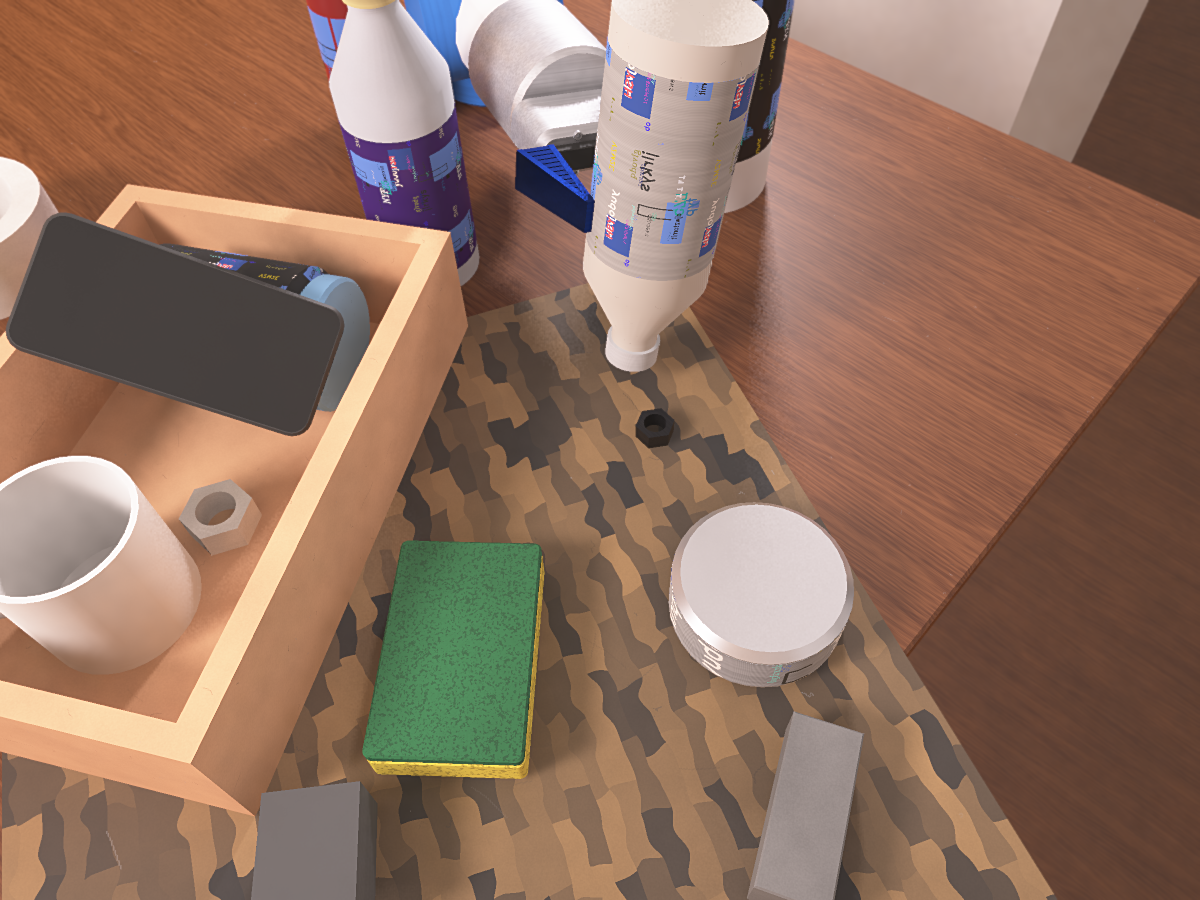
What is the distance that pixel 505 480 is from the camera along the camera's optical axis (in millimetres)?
501

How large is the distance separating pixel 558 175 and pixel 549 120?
4.5cm

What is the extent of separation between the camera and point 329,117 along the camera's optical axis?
2.303 ft

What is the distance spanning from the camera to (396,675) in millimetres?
409

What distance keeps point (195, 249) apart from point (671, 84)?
0.931ft

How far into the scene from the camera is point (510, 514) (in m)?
0.488

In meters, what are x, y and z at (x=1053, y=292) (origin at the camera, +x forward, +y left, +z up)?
(0.580, -0.288, 0.100)

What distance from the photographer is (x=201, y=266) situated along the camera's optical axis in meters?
0.446

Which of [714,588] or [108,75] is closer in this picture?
[714,588]

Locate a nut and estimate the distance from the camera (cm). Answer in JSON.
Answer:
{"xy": [658, 420], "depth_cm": 51.8}

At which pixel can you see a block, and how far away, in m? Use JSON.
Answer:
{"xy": [807, 812], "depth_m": 0.373}

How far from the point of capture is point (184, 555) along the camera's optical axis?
0.449 m

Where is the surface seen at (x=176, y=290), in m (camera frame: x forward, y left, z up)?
(0.443, 0.205, 0.077)

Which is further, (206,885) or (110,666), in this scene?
(110,666)

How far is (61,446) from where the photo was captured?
19.91 inches

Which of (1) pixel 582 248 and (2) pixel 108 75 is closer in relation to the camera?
(1) pixel 582 248

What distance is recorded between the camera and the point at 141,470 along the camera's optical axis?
505mm

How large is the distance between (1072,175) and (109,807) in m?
0.697

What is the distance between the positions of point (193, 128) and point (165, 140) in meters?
0.023
